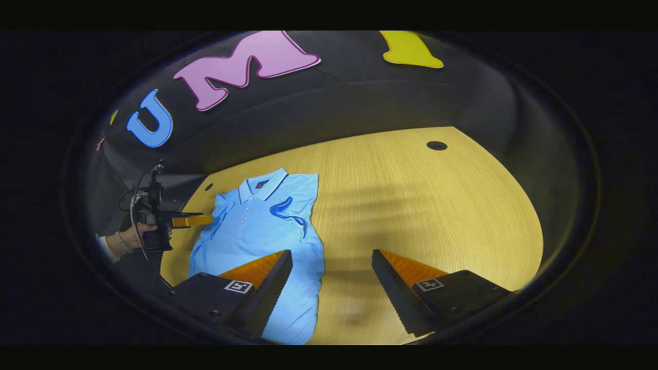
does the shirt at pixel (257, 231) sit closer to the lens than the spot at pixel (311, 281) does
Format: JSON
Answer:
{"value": false}
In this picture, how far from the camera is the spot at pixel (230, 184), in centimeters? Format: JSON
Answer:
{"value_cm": 46.0}
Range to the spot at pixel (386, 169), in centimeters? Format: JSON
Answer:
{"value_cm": 31.5}
